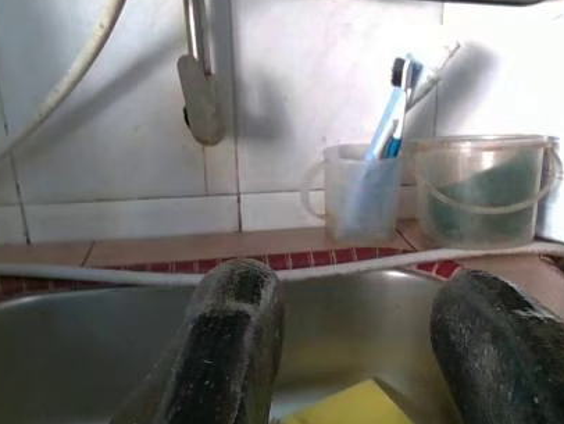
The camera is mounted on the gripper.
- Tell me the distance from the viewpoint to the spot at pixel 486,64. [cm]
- approx. 52.2 cm
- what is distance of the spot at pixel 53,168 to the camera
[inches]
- approx. 19.2 in
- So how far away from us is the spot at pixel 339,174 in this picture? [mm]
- approx. 474 mm
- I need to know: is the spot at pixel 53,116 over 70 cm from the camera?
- no
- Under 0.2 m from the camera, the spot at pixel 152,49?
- no
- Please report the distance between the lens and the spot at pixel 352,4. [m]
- approx. 0.489 m
